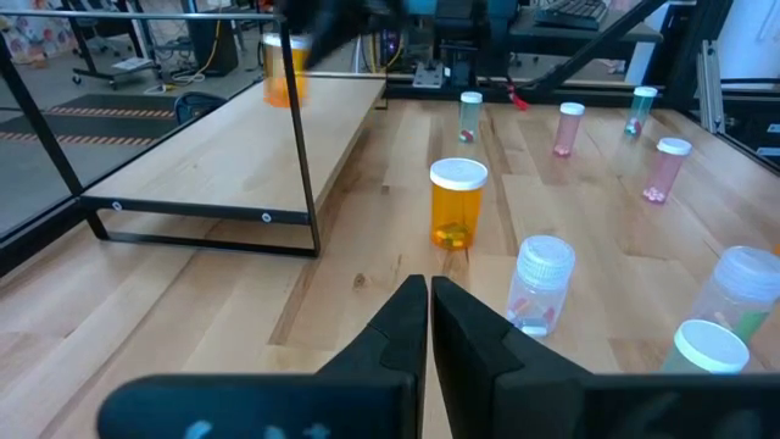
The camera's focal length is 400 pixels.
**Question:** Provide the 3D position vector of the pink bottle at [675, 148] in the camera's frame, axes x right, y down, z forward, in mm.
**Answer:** (260, -69, 359)

